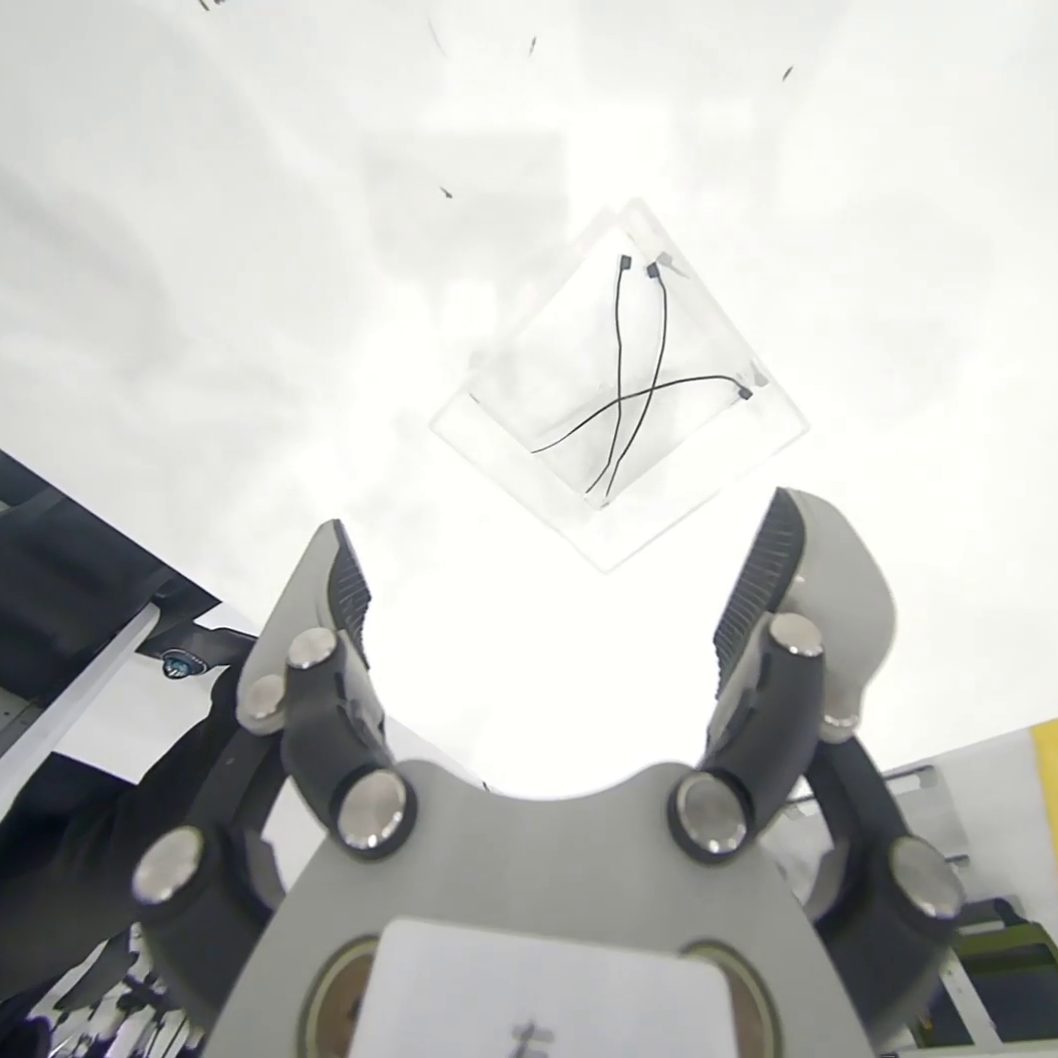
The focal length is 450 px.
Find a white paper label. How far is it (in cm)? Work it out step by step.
Location: (445, 990)
Endpoints: (368, 988), (727, 988)
Span in pixels = 727 - 368 = 359 px
Real span: about 3.7 cm
Depth = focal length * real span / span in pixels = 450 * 3.7 / 359 = 4.6 cm
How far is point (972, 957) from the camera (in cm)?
187.0
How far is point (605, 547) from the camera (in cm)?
22.9
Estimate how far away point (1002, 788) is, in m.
1.567
